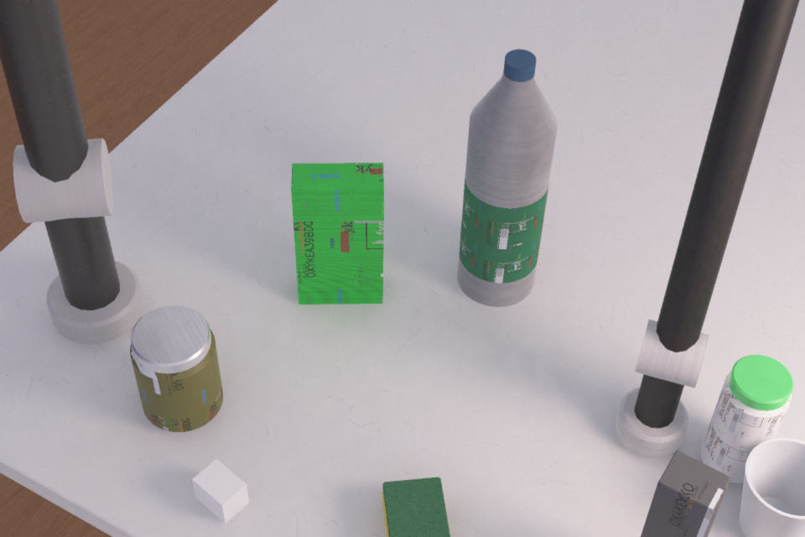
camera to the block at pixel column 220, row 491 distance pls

1.15 m.

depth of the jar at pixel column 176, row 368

1.16 m.

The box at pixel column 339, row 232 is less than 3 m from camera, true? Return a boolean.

True

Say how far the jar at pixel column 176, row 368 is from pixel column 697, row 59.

0.88 m.

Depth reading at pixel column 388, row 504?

1.14 m.

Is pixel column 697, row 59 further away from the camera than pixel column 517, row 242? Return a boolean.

True

